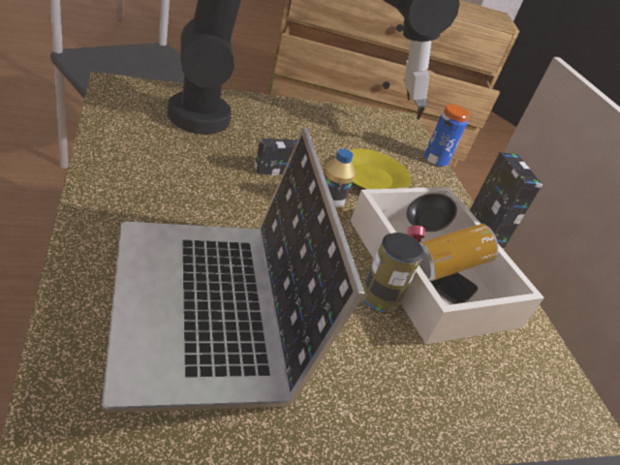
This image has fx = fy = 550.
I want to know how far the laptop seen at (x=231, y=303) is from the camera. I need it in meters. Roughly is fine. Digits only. 0.82
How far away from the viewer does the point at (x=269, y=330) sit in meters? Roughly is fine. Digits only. 0.79
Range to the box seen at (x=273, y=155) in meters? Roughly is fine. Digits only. 1.09
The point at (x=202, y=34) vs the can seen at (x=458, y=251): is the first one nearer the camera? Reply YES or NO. NO
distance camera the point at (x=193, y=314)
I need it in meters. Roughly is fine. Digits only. 0.78
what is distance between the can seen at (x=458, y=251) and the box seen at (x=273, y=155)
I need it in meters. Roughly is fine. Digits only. 0.41
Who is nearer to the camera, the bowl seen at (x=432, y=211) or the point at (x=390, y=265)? point at (x=390, y=265)
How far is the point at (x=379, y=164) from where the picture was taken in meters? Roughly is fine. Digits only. 1.24
